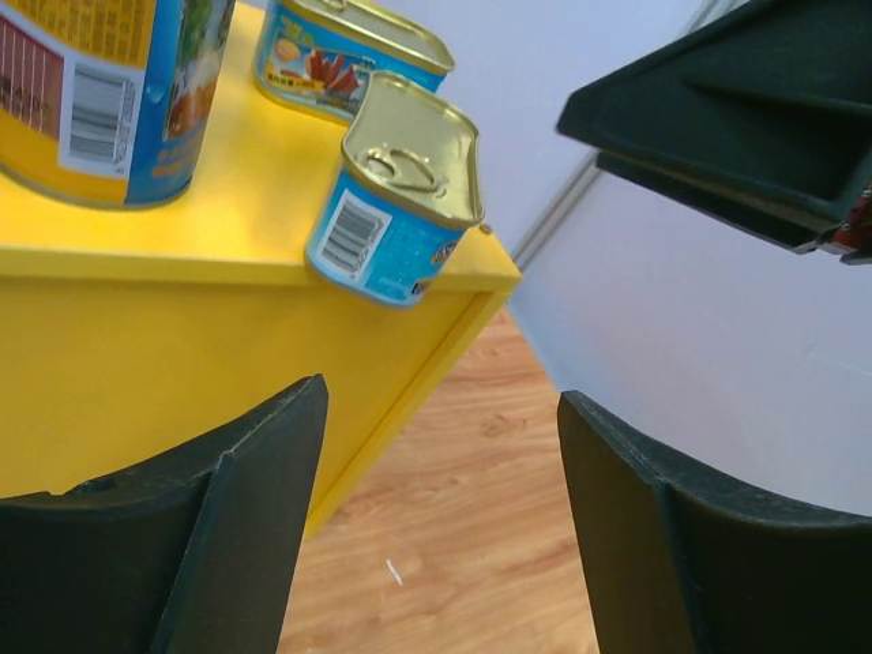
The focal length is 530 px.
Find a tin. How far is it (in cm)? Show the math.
Location: (403, 203)
Edge pixels: (341, 167), (471, 225)
Size in the image = sqrt((471 - 341)^2 + (225 - 167)^2) = 142 px
True size ≈ 4.8 cm
Distance = focal length * true size / size in the image = 530 * 4.8 / 142 = 17.9 cm
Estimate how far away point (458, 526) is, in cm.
58.0
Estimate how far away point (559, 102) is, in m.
0.739
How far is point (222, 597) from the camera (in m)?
0.082
